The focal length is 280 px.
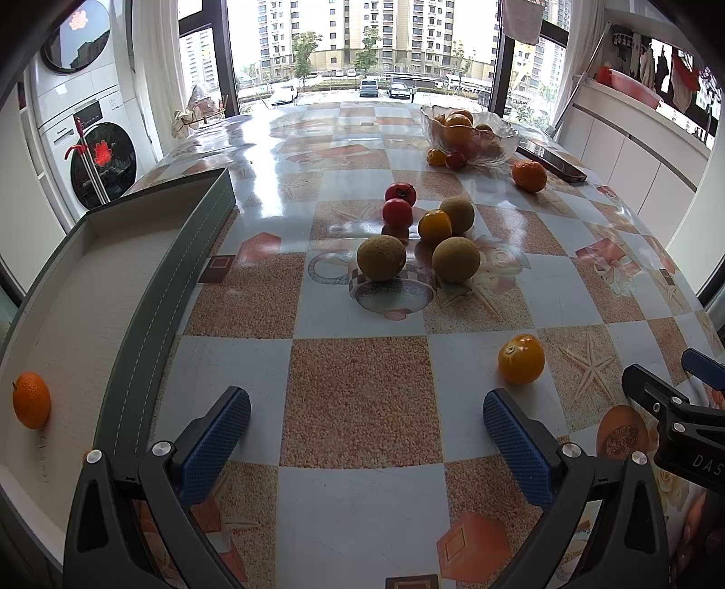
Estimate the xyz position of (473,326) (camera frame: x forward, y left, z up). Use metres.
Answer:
(0.139, -0.056, -0.009)

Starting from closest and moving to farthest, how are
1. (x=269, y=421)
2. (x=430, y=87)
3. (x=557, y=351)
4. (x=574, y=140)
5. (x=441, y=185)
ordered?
(x=269, y=421)
(x=557, y=351)
(x=441, y=185)
(x=574, y=140)
(x=430, y=87)

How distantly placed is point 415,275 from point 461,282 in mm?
28

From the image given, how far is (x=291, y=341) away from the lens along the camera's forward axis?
0.133 m

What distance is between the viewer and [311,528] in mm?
80

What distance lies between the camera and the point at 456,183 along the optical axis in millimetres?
240

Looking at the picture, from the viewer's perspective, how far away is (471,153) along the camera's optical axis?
10.03 inches

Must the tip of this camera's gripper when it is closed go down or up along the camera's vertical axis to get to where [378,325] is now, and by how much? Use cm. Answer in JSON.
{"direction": "up", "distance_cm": 2.7}

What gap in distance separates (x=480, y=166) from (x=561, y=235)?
133 millimetres

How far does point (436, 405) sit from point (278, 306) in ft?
0.312

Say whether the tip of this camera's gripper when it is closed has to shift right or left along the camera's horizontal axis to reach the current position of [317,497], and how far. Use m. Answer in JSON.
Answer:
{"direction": "left", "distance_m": 0.018}

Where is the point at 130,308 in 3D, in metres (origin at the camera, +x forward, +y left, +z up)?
(0.140, 0.159, 0.001)

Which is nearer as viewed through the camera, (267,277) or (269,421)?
(269,421)

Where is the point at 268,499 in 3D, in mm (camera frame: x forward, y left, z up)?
(87, 38, -74)

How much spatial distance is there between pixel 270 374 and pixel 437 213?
0.445 feet

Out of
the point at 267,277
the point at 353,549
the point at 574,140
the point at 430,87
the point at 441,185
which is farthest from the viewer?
the point at 430,87

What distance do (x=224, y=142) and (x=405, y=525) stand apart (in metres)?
0.502

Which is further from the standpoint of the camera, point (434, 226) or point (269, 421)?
point (434, 226)

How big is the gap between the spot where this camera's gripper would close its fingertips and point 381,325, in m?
0.030

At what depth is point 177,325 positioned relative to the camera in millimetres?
134

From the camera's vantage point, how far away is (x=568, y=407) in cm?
10.8

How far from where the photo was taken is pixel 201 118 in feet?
3.550

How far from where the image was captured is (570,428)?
101mm

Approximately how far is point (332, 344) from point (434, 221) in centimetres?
9.9

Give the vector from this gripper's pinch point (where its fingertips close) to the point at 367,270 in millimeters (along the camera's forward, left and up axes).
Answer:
(17, -1, 56)

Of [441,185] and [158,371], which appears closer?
[158,371]

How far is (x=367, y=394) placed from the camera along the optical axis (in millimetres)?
117
